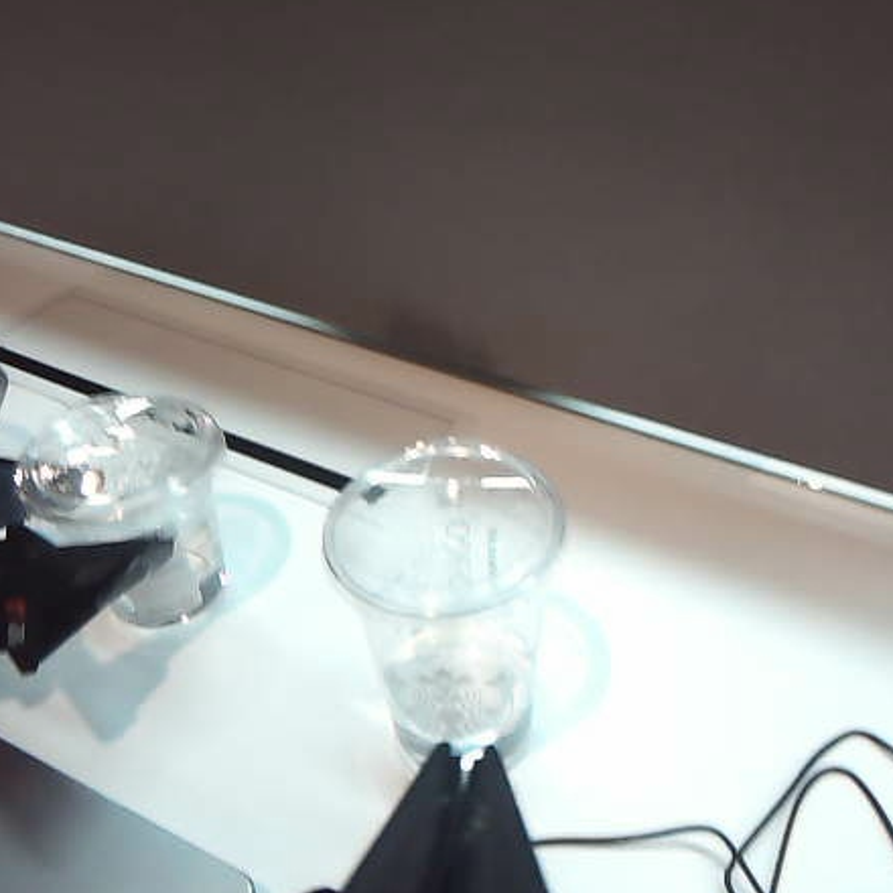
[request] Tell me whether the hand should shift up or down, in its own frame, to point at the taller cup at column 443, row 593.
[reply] Down
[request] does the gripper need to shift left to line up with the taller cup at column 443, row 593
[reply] Yes
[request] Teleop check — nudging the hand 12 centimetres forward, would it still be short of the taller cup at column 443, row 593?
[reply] Yes
